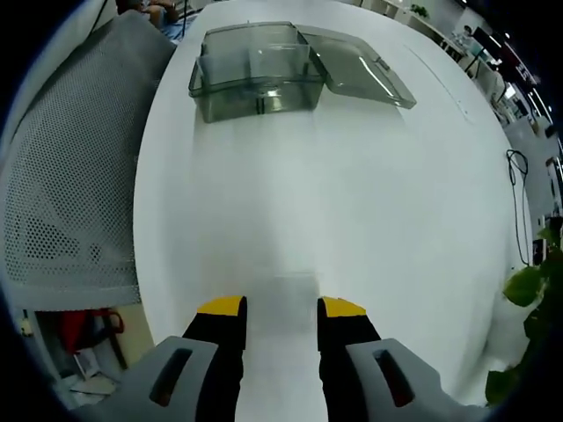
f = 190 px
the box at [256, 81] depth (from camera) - 0.11 m
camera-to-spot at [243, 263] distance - 0.13 m
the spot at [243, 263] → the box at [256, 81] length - 0.14 m
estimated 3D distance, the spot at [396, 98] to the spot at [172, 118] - 0.24 m
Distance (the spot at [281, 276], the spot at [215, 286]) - 0.05 m
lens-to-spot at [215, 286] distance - 0.13 m
